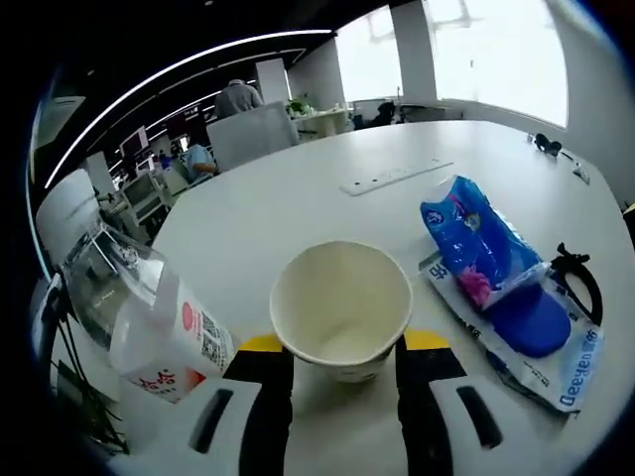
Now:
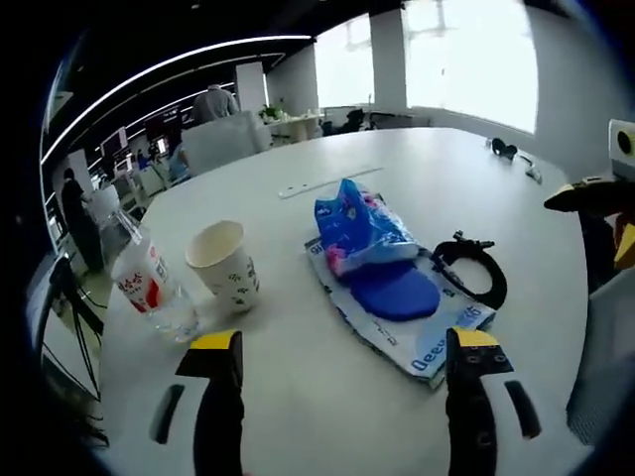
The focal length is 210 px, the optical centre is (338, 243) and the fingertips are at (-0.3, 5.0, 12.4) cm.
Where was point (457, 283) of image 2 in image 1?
[582, 306]
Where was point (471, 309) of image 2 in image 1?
[590, 333]
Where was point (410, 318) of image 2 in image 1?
[551, 351]
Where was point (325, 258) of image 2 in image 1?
[456, 284]
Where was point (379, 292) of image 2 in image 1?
[524, 325]
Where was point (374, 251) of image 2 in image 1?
[528, 279]
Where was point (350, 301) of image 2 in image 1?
[498, 342]
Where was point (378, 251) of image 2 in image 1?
[530, 277]
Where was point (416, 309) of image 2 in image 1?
[557, 340]
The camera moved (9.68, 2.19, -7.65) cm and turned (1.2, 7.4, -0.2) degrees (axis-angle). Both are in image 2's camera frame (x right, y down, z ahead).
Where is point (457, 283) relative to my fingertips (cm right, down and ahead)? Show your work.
Same point in image 1: (582, 306)
Lens distortion: too large to triangulate
Depth by eye ≈ 18.6 cm
Right of the camera ≈ 12.1 cm
Down from the camera ≈ 4.0 cm
From the fingertips = (right, down, depth) − fingertips = (12.1, 4.0, 18.6) − (-0.3, 5.0, 12.4) = (12.4, -1.0, 6.2) cm
Between the fingers? no
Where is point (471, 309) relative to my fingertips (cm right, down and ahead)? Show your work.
Same point in image 1: (590, 333)
Lens distortion: too large to triangulate
Depth by eye ≈ 17.0 cm
Right of the camera ≈ 13.2 cm
Down from the camera ≈ 6.5 cm
From the fingertips = (right, down, depth) − fingertips = (13.2, 6.5, 17.0) − (-0.3, 5.0, 12.4) = (13.5, 1.5, 4.6) cm
Between the fingers? no
